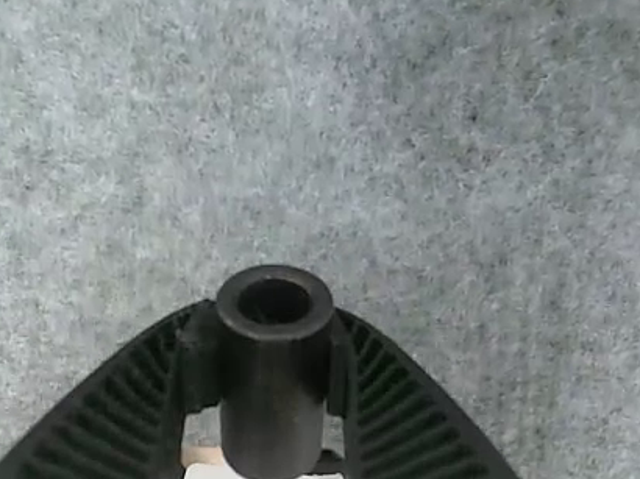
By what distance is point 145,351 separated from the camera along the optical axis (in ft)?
0.375

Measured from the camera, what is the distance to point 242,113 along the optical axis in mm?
205

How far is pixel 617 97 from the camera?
0.683 ft

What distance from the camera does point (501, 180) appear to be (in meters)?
0.213

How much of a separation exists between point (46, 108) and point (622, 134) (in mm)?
170

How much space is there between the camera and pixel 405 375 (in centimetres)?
11.3

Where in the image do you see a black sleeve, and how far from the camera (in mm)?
(275, 386), 121 mm

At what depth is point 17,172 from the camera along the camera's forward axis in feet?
0.678

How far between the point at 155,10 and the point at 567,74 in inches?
4.75

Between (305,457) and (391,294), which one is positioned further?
(391,294)

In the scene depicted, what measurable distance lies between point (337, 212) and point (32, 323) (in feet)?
0.329

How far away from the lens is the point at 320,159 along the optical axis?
0.686 ft

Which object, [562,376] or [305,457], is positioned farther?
[562,376]

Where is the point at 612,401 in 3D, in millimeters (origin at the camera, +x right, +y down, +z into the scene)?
(95, 52, 232)

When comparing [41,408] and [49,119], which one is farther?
[41,408]

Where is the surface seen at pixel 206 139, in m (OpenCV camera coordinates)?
(-0.033, -0.029, 0.206)

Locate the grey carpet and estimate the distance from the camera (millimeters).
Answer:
(579, 149), 212 millimeters

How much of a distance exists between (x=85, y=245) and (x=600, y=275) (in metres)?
0.159

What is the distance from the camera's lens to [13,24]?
19.6 centimetres
